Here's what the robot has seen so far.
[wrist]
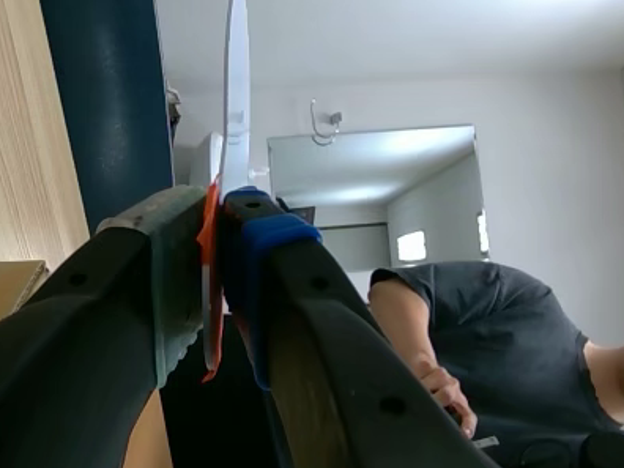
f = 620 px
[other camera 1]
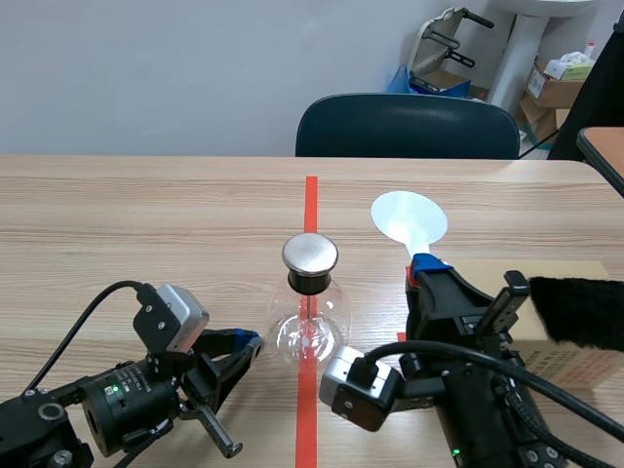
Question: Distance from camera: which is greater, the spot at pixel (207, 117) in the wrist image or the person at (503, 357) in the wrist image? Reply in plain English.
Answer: The more distant is the spot at pixel (207, 117) in the wrist image.

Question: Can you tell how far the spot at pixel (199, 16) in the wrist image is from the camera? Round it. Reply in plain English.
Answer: 220 cm from the camera.

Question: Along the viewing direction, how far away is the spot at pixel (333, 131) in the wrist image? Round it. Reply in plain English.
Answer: The camera is 293 cm from the spot at pixel (333, 131) in the wrist image.

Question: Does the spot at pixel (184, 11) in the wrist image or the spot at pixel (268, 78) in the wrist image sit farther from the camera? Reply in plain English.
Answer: The spot at pixel (268, 78) in the wrist image lies farther out.

